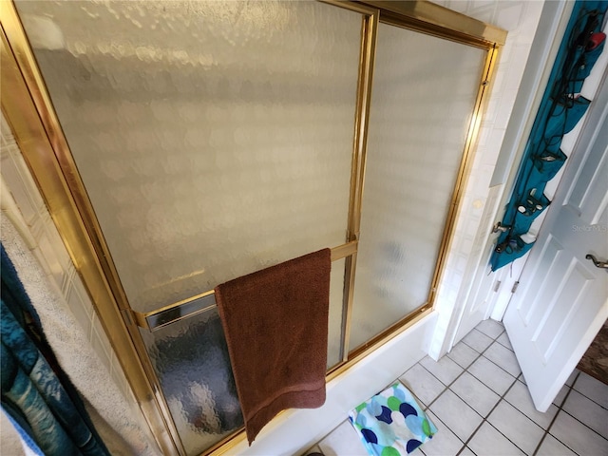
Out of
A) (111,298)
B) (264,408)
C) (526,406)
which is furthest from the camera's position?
(526,406)

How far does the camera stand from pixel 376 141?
0.88 metres

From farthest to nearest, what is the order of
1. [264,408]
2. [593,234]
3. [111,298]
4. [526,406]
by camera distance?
[526,406] → [593,234] → [264,408] → [111,298]

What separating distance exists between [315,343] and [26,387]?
0.73m

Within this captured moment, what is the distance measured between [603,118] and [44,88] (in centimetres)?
192

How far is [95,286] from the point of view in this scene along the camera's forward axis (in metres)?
0.54

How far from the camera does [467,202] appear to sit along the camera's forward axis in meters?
1.26

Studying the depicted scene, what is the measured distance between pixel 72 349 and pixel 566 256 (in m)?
1.87

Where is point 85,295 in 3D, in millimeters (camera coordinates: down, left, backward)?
(136, 437, -516)

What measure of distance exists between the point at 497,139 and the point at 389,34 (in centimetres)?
68

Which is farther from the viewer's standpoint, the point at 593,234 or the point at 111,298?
the point at 593,234

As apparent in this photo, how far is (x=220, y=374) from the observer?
0.85 metres

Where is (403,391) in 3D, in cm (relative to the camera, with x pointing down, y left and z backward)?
(92, -56, -144)

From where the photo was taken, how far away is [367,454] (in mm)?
1192

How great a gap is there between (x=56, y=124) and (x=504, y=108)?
1.42m

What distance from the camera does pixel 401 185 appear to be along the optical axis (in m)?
1.04

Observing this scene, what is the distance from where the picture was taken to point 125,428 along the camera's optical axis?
50 centimetres

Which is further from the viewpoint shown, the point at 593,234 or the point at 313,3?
the point at 593,234

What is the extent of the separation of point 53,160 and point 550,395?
2.06 meters

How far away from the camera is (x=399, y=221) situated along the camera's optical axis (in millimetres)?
1121

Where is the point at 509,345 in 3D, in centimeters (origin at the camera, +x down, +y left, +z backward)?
(80, -140, -175)

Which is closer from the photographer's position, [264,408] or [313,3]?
[313,3]

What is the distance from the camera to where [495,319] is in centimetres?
195
